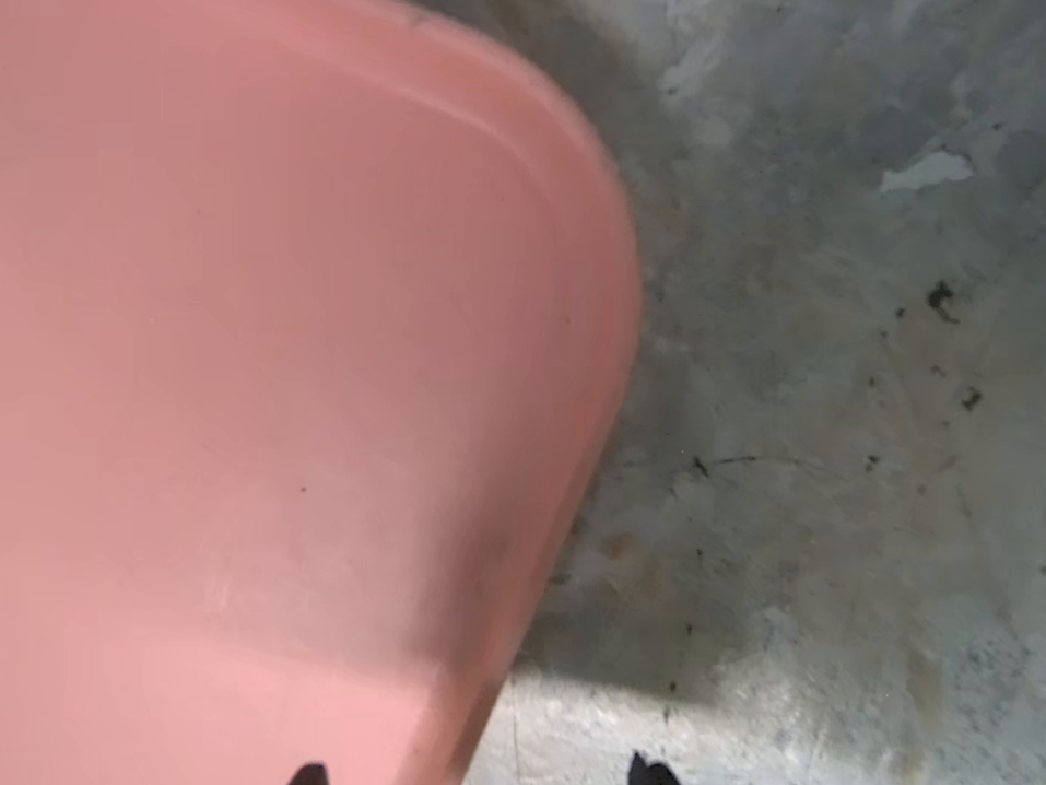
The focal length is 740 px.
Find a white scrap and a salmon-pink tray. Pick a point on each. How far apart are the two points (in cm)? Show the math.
White scrap: pixel (940, 167), depth ≈ 9.8 cm
Salmon-pink tray: pixel (22, 295), depth ≈ 11.6 cm
Difference in the image plane ≈ 13.4 cm
Depth difference = 11.6 − 9.8 = 1.8 cm
Distance = √(difference in the image plane² + depth difference²) = √(13.4² + 1.8²) = 13.5 cm
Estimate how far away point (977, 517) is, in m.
0.105
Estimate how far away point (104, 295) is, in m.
0.115
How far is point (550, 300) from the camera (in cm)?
11.1
